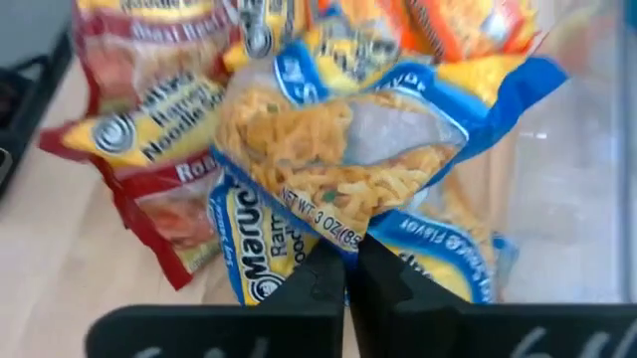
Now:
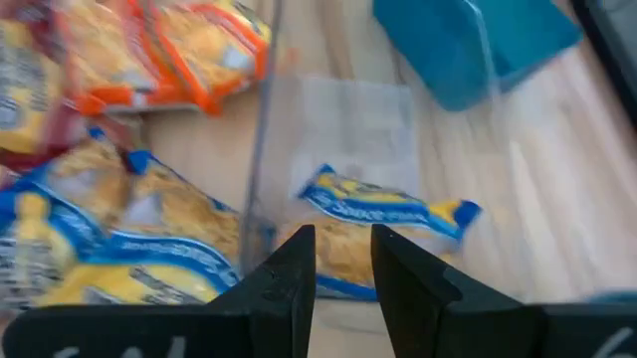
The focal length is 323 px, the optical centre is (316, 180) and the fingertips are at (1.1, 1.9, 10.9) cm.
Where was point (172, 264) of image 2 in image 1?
[444, 259]
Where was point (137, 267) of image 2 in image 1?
[409, 253]
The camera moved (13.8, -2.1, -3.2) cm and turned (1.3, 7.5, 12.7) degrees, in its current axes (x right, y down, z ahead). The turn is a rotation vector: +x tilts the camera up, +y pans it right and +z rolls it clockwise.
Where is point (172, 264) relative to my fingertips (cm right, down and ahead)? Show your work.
Same point in image 1: (444, 259)
Lens distortion: small
Without the rotation = (444, 259) rotated by (-1.3, -7.5, -12.7) degrees = (412, 239)
Shift in x = 412 − 172 = 240 px
Pixels from centre = 412 − 316 = 96 px
Depth = (focal length × move right − pixels from centre × move ahead) / shift = (323 × 13.8 − 96 × (-3.2)) / 240 = (4457.4 − (-307.2)) / 240 = 4764.6 / 240 = 19.9 cm
Right of the camera = (x − centre x) × depth / focal length = (172 − 316) × 19.9 / 323 = -8.9 cm
Down from the camera = (y − centre y) × depth / focal length = (264 − 180) × 19.9 / 323 = 5.2 cm
Offset = (right, down, depth) − fingertips = (-8.9, 5.2, 19.9) − (1.1, 1.9, 10.9) = (-10.0, 3.3, 9.0) cm
If I closed now, would that point be between the fingertips? no
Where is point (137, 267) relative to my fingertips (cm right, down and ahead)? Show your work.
Same point in image 1: (409, 253)
Lens distortion: small
Without the rotation = (409, 253) rotated by (-1.3, -7.5, -12.7) degrees = (379, 241)
Shift in x = 379 − 137 = 242 px
Pixels from centre = 379 − 316 = 63 px
Depth = (focal length × move right − pixels from centre × move ahead) / shift = (323 × 13.8 − 63 × (-3.2)) / 242 = (4457.4 − (-201.6)) / 242 = 4659 / 242 = 19.3 cm
Right of the camera = (x − centre x) × depth / focal length = (137 − 316) × 19.3 / 323 = -10.7 cm
Down from the camera = (y − centre y) × depth / focal length = (267 − 180) × 19.3 / 323 = 5.2 cm
Offset = (right, down, depth) − fingertips = (-10.7, 5.2, 19.3) − (1.1, 1.9, 10.9) = (-11.8, 3.3, 8.4) cm
If I closed now, would that point be between the fingertips? no
